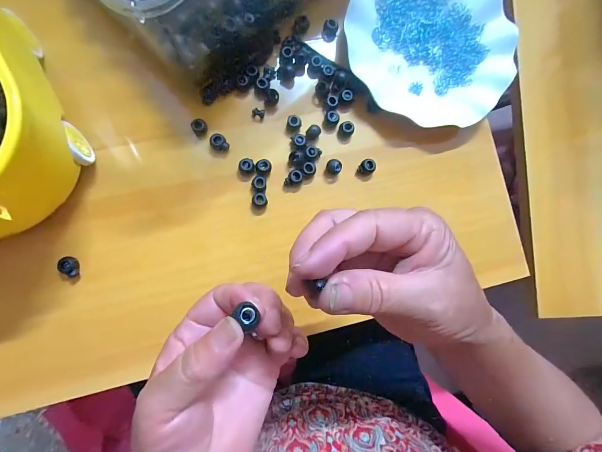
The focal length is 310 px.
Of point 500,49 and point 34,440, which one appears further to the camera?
point 34,440

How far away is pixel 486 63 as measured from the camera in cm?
33.6

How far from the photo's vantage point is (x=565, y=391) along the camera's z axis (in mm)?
250

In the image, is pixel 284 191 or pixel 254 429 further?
pixel 284 191

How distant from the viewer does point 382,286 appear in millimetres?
151

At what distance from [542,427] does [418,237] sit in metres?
0.230

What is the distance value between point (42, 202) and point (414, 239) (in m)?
0.283

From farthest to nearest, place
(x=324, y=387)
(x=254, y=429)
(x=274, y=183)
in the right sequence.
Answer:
(x=324, y=387), (x=274, y=183), (x=254, y=429)

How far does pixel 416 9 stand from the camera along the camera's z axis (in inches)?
13.24

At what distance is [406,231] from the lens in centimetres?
15.6

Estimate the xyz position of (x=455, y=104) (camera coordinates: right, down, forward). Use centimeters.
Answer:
(16.7, -13.1, 33.1)

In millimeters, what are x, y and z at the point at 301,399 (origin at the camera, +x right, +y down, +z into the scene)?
(0, 188, 334)

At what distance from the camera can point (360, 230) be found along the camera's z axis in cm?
14.4

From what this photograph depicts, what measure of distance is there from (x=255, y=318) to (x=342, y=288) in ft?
0.170

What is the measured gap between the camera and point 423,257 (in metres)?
0.163

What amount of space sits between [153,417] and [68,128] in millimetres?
252

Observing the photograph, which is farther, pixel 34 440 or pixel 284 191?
pixel 34 440

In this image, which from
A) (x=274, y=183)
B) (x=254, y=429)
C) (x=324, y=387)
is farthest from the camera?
(x=324, y=387)

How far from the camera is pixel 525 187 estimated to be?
347mm

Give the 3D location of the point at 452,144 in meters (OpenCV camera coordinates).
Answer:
(0.163, -0.087, 0.331)

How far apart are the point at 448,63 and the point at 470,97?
0.046 meters

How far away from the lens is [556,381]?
0.253 metres

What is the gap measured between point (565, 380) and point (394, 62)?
336 mm
